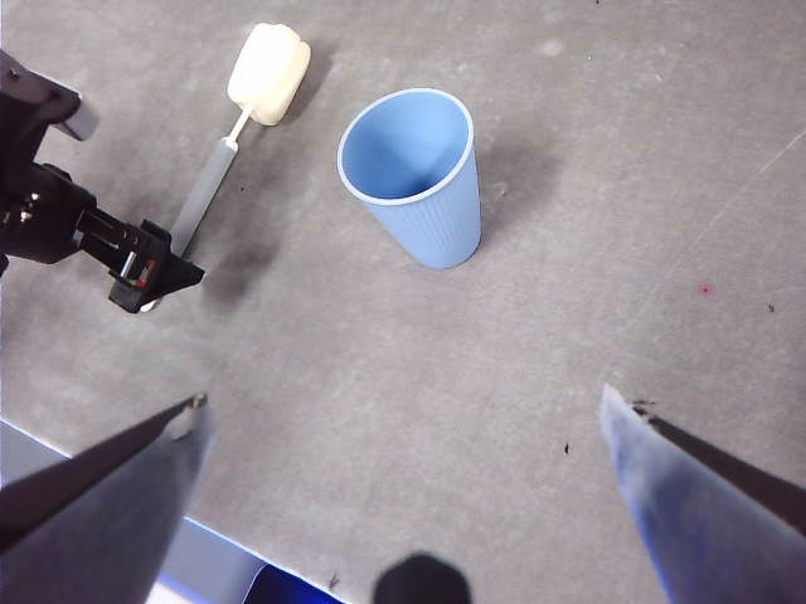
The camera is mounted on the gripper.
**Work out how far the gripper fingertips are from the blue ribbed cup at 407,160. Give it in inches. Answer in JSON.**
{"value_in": 10.6}

